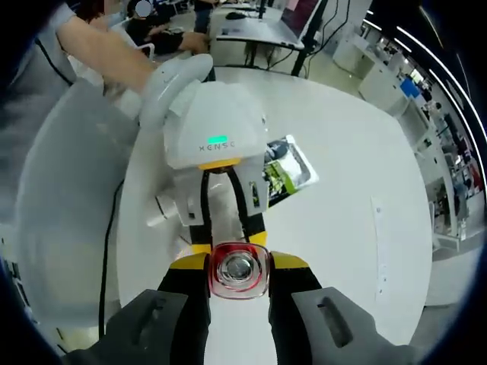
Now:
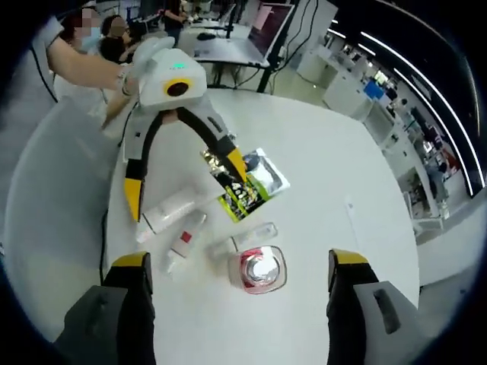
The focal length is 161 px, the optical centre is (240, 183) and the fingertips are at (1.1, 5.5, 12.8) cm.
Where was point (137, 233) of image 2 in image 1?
[149, 216]
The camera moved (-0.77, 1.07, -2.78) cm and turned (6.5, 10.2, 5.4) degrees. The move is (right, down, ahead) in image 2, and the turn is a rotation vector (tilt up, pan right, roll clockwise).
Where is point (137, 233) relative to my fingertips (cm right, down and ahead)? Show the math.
Same point in image 1: (149, 216)
Lens distortion: too large to triangulate
Estimated depth ~ 21.4 cm
Right of the camera ~ -16.8 cm
Down from the camera ~ 8.1 cm
Offset = (right, down, depth) - fingertips = (-16.8, 8.1, 21.4) - (1.1, 5.5, 12.8) = (-17.9, 2.6, 8.6) cm
Between the fingers? no
